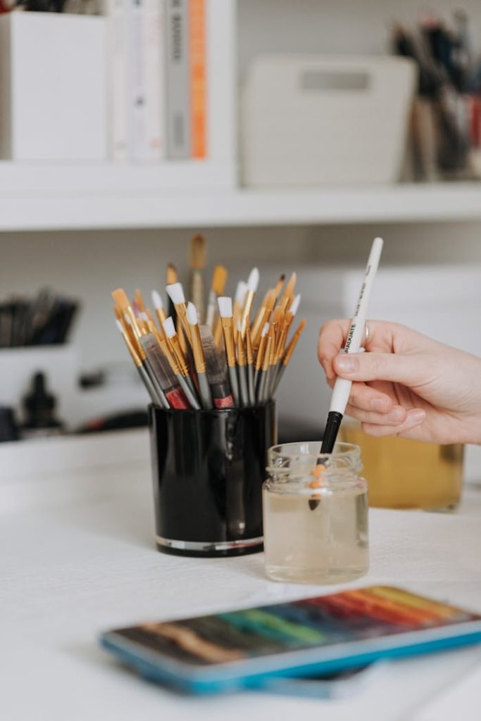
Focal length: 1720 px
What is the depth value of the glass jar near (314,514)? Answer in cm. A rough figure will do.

123

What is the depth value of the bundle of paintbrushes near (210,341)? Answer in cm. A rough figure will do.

131

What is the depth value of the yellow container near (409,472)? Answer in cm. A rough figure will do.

147

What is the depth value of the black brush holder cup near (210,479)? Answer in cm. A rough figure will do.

132

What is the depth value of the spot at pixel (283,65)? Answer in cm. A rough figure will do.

170

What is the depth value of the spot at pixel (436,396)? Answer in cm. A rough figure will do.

132

